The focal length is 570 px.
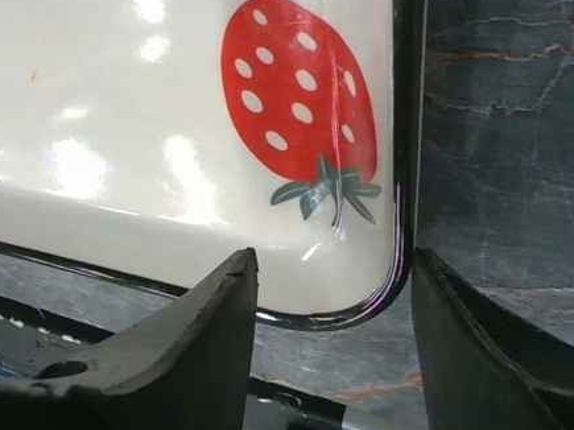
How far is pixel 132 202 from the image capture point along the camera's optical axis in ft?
0.632

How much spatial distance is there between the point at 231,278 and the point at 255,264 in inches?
0.85

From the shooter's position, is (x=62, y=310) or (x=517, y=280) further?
(x=62, y=310)

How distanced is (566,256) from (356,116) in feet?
0.218

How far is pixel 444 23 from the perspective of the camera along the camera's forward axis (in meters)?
0.115

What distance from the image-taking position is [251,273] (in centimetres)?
13.5

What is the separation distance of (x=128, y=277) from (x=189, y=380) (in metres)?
0.124

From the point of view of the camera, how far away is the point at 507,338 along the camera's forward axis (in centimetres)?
8.4

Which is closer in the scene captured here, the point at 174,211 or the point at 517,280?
the point at 517,280

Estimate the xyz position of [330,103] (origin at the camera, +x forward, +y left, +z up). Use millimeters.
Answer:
(134, -11, 27)

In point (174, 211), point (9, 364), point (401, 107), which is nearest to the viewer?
point (401, 107)

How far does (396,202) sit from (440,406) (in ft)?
0.150

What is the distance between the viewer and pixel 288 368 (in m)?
0.232

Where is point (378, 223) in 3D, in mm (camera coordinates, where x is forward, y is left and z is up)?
(143, -23, -2)

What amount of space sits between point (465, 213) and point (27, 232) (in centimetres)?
15.9

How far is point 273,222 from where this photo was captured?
0.171 meters

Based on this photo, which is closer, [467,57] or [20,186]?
[467,57]

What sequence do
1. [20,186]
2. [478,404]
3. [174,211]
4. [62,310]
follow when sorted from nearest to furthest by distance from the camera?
[478,404] → [174,211] → [20,186] → [62,310]

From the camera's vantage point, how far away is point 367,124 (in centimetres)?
12.7

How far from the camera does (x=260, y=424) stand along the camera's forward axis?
268mm

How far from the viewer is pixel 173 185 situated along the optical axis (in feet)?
0.586

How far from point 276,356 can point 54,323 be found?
0.123 m

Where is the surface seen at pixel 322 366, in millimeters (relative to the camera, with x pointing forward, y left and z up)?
(221, -14, -58)
